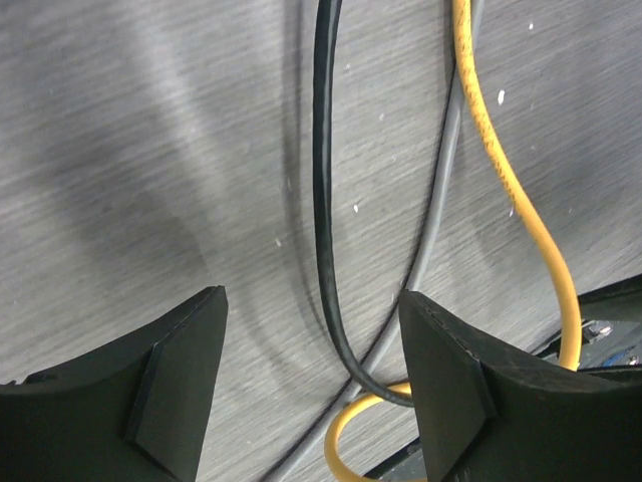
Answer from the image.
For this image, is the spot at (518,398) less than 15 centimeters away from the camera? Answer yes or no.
yes
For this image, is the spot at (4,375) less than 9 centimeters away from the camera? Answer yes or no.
no
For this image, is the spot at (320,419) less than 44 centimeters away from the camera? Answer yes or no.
yes
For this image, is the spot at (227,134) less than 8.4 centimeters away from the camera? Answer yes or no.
no
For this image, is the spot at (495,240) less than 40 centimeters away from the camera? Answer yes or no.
yes
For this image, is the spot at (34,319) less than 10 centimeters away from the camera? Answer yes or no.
no
